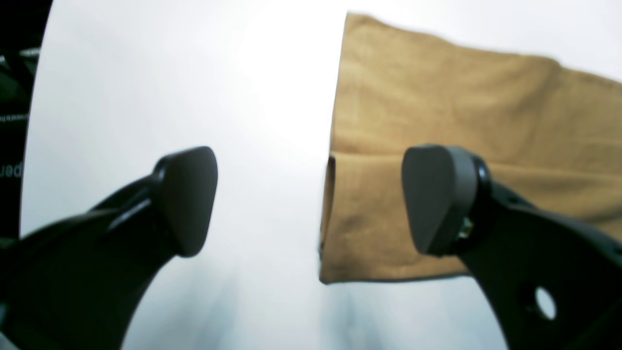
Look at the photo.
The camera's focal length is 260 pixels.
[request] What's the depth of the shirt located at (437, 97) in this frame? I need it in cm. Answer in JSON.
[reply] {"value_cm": 22.6}
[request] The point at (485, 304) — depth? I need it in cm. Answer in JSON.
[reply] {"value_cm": 20.6}
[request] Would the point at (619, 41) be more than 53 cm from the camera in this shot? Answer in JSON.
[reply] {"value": false}
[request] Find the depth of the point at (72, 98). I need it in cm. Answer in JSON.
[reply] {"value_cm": 23.6}
